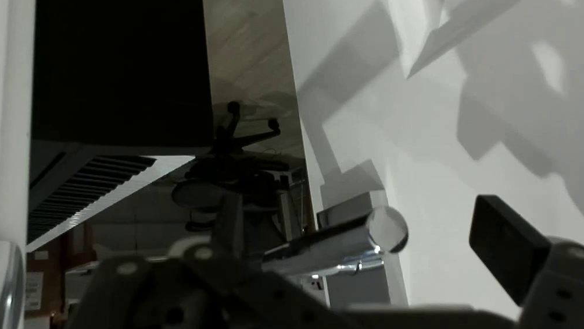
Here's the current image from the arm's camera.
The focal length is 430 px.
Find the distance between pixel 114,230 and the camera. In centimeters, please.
337.9 centimeters

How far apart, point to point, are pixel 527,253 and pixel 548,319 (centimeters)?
4.8 centimeters

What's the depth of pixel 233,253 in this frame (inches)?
4.7 inches

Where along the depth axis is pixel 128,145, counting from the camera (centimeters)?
60.4 centimeters

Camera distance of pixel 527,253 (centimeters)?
12.9 centimeters

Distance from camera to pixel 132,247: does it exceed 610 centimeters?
no

